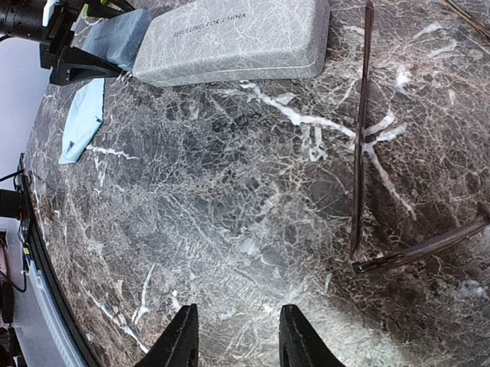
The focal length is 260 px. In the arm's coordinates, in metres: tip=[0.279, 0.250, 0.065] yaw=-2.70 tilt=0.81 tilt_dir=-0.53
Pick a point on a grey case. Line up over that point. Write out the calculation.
Grey case: at (207, 41)
Spot straight below the gripper: (289, 290)
Error right in the picture: about -0.035 m
Error up in the picture: about 0.157 m
Picture right, in the arm's axes = (cos(yaw), sin(yaw)) = (cos(-2.70), sin(-2.70)) = (-0.904, -0.427)
Picture up, in the arm's axes = (-sin(yaw), cos(yaw)) = (0.427, -0.904)
Move = error right * picture right + error up * picture up = -0.035 * (-0.904, -0.427) + 0.157 * (0.427, -0.904) = (0.099, -0.127) m
New position = tip + move = (0.279, 0.250) + (0.099, -0.127) = (0.378, 0.123) m
Distance to move = sqrt(0.099^2 + (-0.127)^2) = 0.161 m
Already lined up (within 0.02 m)? 0.161 >= 0.02, so no
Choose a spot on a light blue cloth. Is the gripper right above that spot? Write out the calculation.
Light blue cloth: at (86, 115)
Spot straight below the gripper: (289, 290)
Error right in the picture: about -0.280 m
Error up in the picture: about 0.190 m
Picture right, in the arm's axes = (cos(yaw), sin(yaw)) = (cos(-2.70), sin(-2.70)) = (-0.904, -0.427)
Picture up, in the arm's axes = (-sin(yaw), cos(yaw)) = (0.427, -0.904)
Move = error right * picture right + error up * picture up = -0.280 * (-0.904, -0.427) + 0.190 * (0.427, -0.904) = (0.334, -0.052) m
New position = tip + move = (0.279, 0.250) + (0.334, -0.052) = (0.613, 0.198) m
Distance to move = sqrt(0.334^2 + (-0.052)^2) = 0.338 m
Lined up (within 0.02 m)? 0.338 >= 0.02, so no
